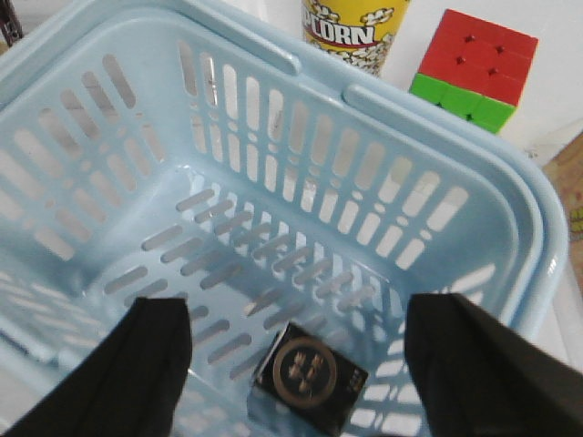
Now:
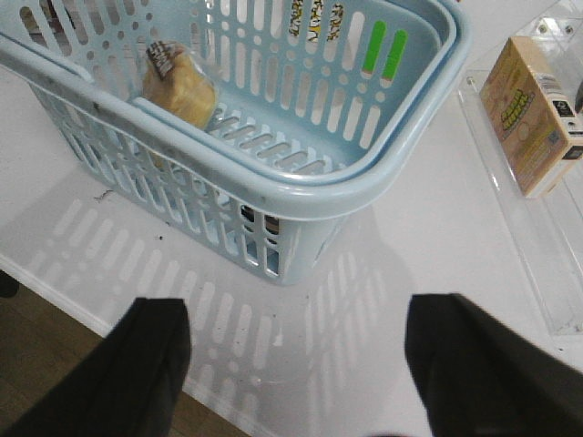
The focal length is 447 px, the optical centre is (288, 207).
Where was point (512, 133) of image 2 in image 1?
[580, 242]
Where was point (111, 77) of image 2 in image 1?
[98, 194]
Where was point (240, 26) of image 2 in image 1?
[252, 132]
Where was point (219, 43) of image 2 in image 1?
[225, 138]
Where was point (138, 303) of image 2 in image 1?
on the gripper
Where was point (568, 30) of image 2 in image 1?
out of view
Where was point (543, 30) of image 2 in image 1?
out of view
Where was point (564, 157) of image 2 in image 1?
out of view
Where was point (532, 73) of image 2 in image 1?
out of view
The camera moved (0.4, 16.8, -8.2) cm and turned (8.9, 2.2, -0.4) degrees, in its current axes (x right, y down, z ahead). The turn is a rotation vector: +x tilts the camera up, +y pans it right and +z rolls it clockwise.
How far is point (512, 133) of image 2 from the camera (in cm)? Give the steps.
In image 1: (580, 242)
Lens distortion: small
With the camera's turn undone = (580, 242) rotated by (-8.9, -2.2, 0.4) degrees = (562, 314)
Parallax in y = 314 - 133 = 181 px
Pixels from centre = 314 - 207 = 107 px
Depth = (focal length * move down - pixels from centre * move ahead) / parallax = (447 * 16.8 - 107 * (-8.2)) / 181 = (7509.6 - (-877.4)) / 181 = 8387 / 181 = 46.3 cm
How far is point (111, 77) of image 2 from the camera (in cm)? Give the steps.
In image 1: (98, 194)
Lens distortion: small
With the camera's turn undone = (98, 194) rotated by (-8.9, -2.2, 0.4) degrees = (76, 263)
Parallax in y = 263 - 77 = 186 px
Pixels from centre = 263 - 207 = 56 px
Depth = (focal length * move down - pixels from centre * move ahead) / parallax = (447 * 16.8 - 56 * (-8.2)) / 186 = (7509.6 - (-459.2)) / 186 = 7968.8 / 186 = 42.8 cm
